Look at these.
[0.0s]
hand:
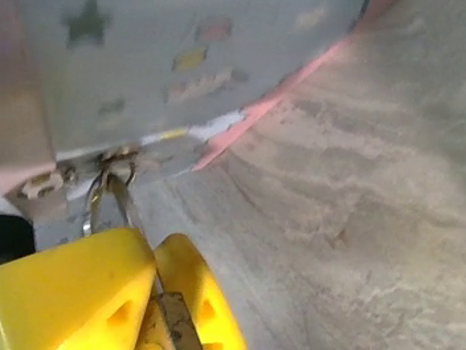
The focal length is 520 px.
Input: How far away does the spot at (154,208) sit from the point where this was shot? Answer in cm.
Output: Roughly 39 cm from the viewpoint.
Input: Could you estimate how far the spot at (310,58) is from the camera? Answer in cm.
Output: The camera is 11 cm from the spot at (310,58).
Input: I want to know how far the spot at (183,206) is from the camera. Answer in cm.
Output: I'd estimate 29 cm.
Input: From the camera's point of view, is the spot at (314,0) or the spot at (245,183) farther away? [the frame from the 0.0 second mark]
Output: The more distant is the spot at (245,183).
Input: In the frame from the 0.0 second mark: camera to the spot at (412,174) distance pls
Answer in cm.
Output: About 10 cm.
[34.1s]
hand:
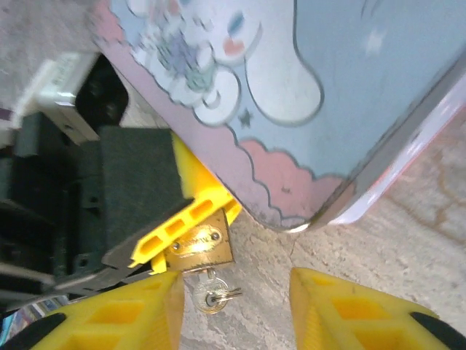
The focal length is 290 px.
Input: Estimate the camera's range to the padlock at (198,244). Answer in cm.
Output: 12 cm from the camera.
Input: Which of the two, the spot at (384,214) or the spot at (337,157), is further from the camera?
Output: That's the spot at (384,214).
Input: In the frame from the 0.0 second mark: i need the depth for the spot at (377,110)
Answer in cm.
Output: I'd say 10 cm.
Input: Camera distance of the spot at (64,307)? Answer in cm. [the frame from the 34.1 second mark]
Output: The camera is 7 cm from the spot at (64,307).
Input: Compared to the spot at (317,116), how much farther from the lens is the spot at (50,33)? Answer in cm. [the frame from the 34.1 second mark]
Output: 31 cm farther.
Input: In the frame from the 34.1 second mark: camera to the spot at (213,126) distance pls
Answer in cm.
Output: Roughly 10 cm.
